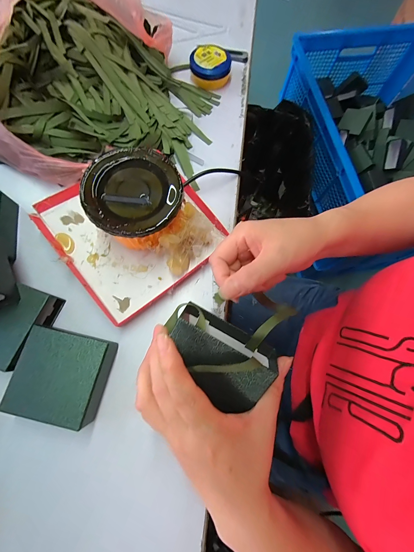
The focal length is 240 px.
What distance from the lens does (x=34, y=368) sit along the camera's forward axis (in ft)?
0.857

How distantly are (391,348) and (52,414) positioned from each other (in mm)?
333

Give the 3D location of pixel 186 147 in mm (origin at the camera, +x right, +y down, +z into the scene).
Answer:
(-34, -213, 395)

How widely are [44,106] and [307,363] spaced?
1.801 ft

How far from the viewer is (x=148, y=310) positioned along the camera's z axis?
318mm

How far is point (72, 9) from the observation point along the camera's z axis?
1.327 feet

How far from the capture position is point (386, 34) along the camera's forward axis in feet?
2.860

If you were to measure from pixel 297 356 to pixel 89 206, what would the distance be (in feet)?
1.180

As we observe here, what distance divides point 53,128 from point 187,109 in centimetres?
21.4

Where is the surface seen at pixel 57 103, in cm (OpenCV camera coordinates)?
(-22.8, -26.3, 36.1)

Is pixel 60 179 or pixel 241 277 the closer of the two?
pixel 241 277

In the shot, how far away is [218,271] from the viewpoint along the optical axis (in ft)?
0.740

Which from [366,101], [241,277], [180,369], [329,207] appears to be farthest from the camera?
[366,101]

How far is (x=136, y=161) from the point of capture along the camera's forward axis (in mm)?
290

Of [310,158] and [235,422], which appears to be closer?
[235,422]

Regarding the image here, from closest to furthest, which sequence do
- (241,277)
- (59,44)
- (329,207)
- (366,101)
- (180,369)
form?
(180,369) → (241,277) → (59,44) → (329,207) → (366,101)

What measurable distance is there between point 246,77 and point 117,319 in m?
0.488

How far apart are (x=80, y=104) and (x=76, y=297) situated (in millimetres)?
313

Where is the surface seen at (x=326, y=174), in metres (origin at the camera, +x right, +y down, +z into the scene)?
(0.396, -0.337, 0.790)

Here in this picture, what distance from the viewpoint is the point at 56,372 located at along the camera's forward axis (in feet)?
0.853

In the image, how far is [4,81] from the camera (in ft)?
1.104

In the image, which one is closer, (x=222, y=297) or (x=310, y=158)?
(x=222, y=297)

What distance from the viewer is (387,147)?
2.687 feet
